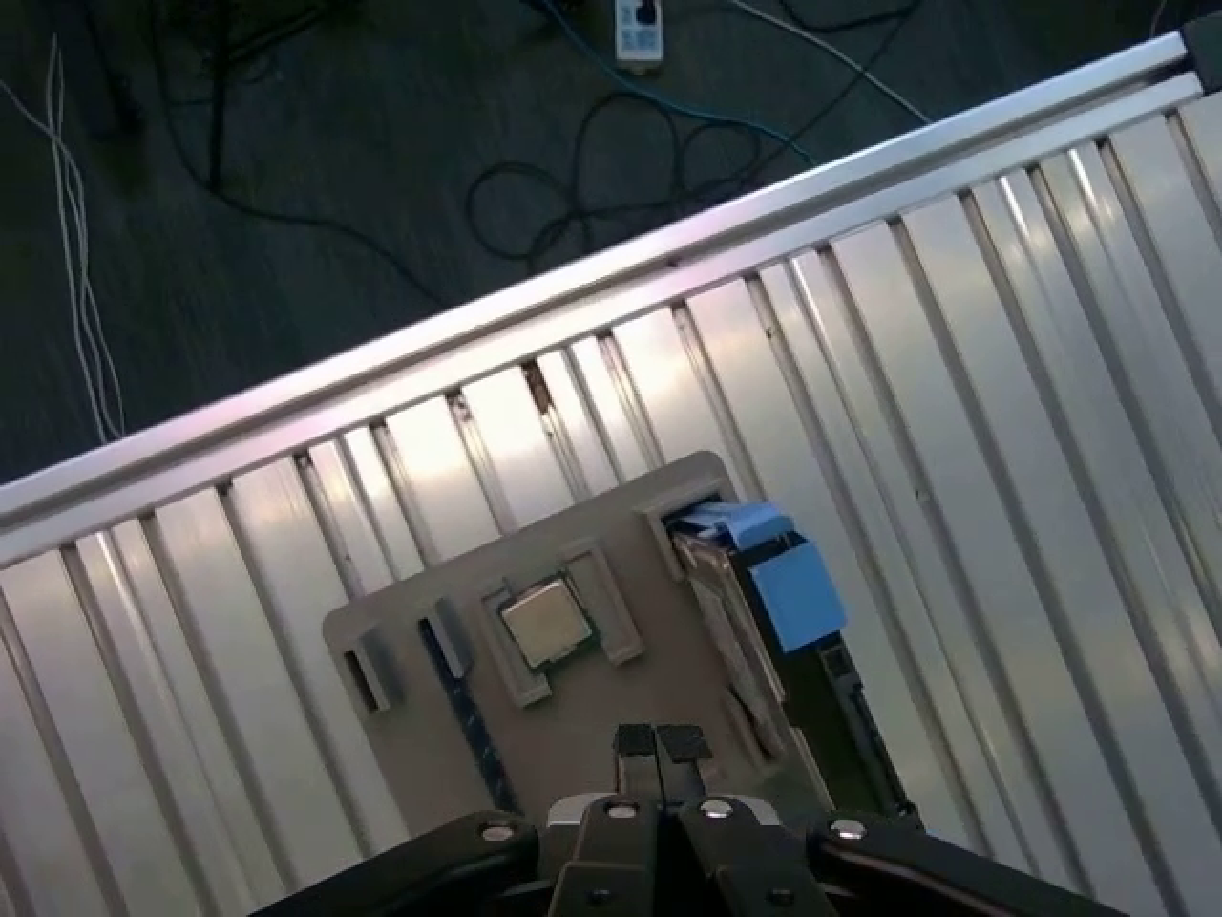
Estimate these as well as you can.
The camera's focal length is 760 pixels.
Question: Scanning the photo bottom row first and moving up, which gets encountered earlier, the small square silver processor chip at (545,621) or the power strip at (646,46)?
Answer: The small square silver processor chip.

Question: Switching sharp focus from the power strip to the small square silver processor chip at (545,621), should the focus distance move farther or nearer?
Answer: Nearer.

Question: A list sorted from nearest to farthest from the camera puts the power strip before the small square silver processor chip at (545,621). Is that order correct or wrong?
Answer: Wrong.

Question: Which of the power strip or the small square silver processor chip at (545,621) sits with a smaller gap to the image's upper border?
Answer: The power strip.

